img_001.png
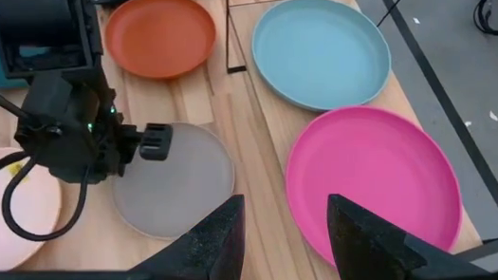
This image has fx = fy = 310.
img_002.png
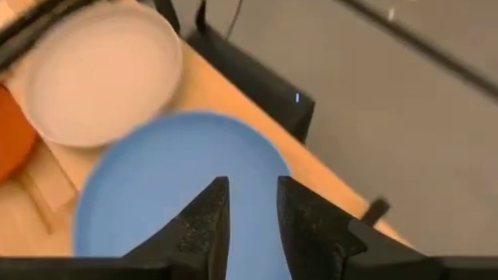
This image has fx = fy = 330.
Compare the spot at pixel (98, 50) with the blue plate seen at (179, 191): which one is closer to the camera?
The blue plate seen at (179, 191).
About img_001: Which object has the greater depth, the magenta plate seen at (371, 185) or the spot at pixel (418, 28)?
The spot at pixel (418, 28).
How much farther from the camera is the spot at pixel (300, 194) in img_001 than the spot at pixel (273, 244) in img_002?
0.043 metres.
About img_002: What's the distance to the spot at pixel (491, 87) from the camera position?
Approximately 1.444 metres.
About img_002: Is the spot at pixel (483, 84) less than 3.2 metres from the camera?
Yes.
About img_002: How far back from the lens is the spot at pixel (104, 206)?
Approximately 0.298 metres.
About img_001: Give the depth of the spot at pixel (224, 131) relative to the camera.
Approximately 0.536 metres.
